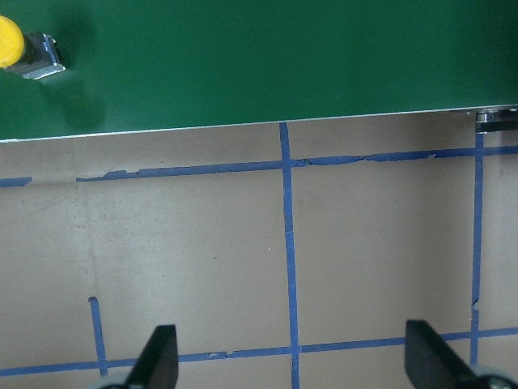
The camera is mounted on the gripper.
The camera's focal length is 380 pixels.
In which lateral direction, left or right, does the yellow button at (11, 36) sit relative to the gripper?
Left.
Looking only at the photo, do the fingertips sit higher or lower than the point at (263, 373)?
Higher.
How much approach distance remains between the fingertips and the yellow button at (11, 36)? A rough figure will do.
15 cm.
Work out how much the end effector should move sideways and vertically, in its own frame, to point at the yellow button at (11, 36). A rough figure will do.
21 cm to the left, 17 cm up.
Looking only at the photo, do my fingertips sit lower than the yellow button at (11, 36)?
Yes.
